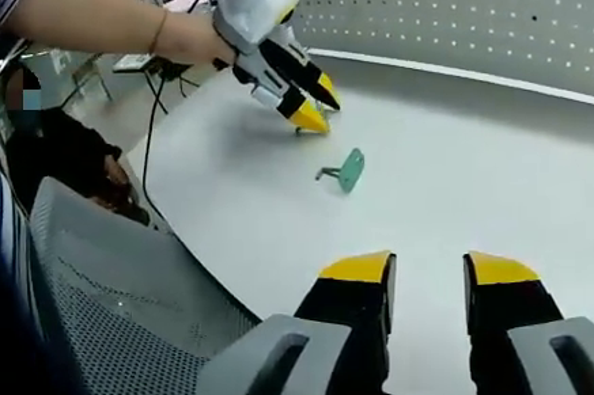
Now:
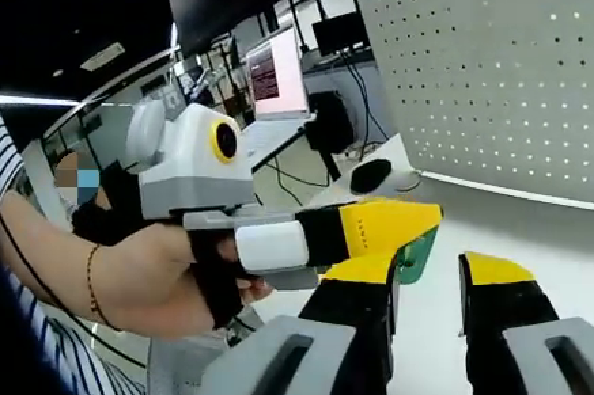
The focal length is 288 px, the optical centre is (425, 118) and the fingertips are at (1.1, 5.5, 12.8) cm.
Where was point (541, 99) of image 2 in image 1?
out of view
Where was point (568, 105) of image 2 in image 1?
out of view
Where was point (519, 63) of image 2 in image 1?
out of view
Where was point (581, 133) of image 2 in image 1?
[468, 14]
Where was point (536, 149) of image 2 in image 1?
[424, 29]
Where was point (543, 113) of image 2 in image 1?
out of view
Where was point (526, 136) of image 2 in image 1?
[416, 16]
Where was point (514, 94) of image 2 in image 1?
out of view
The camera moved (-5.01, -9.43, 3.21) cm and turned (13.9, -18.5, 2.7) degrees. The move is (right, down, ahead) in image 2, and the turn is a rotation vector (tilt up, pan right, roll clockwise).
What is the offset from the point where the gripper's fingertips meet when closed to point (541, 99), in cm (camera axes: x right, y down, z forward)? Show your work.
Match in image 1: out of view, so can't triangulate
Depth by eye ~ 32.0 cm
Right of the camera ~ 13.8 cm
Down from the camera ~ -2.3 cm
From the fingertips = (right, down, depth) - fingertips = (13.8, -2.3, 32.0) - (1.1, 5.5, 12.8) = (12.7, -7.8, 19.2) cm
Between the fingers? no
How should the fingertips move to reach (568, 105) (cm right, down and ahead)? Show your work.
Match in image 1: out of view, so can't triangulate
Depth by eye ~ 30.0 cm
Right of the camera ~ 16.4 cm
Down from the camera ~ -1.6 cm
From the fingertips = (right, down, depth) - fingertips = (16.4, -1.6, 30.0) - (1.1, 5.5, 12.8) = (15.3, -7.1, 17.2) cm
Between the fingers? no
